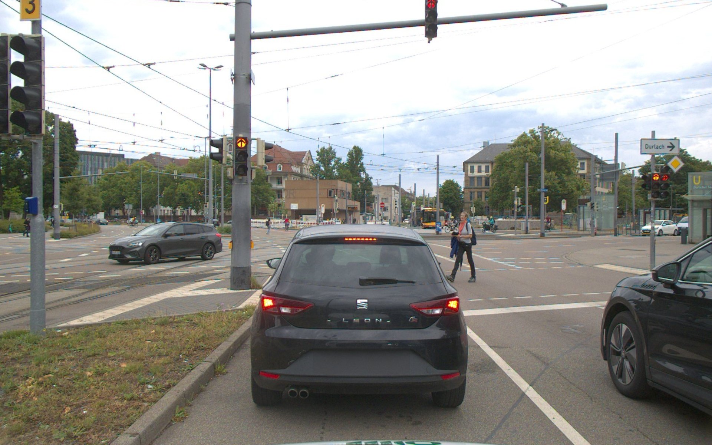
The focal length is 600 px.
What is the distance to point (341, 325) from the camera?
4290 mm

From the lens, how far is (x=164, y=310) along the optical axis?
1001 centimetres

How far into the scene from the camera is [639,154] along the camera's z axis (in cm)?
2030

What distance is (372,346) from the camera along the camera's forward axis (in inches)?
165

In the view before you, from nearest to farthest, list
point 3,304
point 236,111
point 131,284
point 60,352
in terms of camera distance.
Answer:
point 60,352, point 3,304, point 236,111, point 131,284

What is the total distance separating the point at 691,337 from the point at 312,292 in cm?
281

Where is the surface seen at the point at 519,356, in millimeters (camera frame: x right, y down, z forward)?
(1817, 1513, 6910)

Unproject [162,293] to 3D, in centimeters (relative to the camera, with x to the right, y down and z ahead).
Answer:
(-419, 149, 1261)

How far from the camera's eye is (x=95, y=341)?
22.8ft

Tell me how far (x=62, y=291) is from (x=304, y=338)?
10911 mm

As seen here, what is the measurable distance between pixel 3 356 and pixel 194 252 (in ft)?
56.8

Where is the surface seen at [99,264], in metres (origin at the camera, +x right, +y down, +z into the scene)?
(-9.58, 1.60, 21.87)

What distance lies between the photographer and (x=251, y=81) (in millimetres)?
13073

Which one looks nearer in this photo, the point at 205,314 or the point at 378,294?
the point at 378,294

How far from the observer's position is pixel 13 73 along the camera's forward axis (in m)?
6.81

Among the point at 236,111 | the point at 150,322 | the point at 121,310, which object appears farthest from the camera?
the point at 236,111

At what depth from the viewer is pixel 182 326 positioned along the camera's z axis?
7866mm

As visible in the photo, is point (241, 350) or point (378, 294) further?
point (241, 350)

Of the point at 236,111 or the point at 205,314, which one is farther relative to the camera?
the point at 236,111

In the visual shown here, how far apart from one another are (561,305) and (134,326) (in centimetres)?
766

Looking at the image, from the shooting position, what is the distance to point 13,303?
1130 centimetres

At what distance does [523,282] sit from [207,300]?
8566 millimetres

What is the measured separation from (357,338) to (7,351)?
15.0ft
